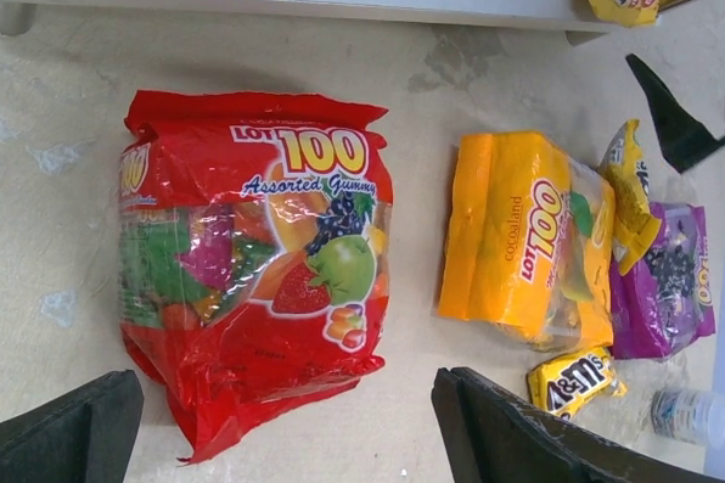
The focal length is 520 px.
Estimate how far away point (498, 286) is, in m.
0.335
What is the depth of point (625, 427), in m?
0.545
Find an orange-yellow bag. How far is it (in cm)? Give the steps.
Position in the image: (534, 202)
Endpoints: (523, 339), (547, 141)
Apparent span = √((547 − 523)² + (339 − 141)²) = 199 px
Real span ≈ 13.1 cm
Distance from the camera = focal length × real span ÷ apparent span = 520 × 13.1 ÷ 199 = 34.2 cm
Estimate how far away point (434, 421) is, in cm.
38.7
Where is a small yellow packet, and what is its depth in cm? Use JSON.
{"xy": [623, 168], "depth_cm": 43.9}
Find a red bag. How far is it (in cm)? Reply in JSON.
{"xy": [258, 184], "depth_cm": 21.5}
